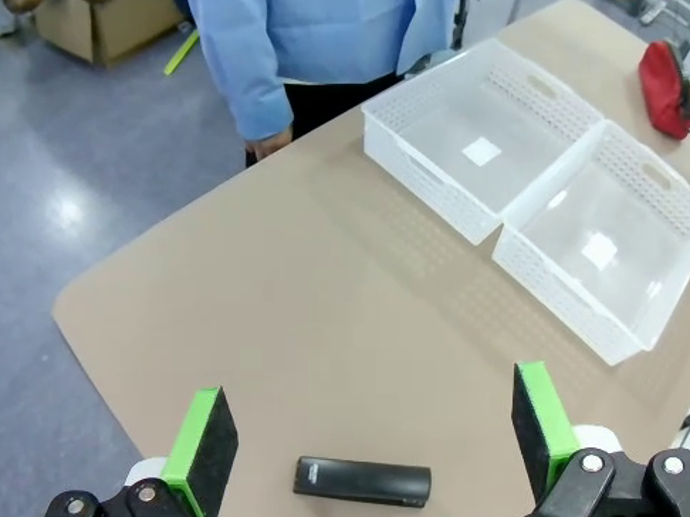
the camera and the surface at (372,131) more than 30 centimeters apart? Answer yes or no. Yes
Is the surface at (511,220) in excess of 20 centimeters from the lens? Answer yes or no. Yes
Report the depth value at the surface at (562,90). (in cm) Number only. 67.5
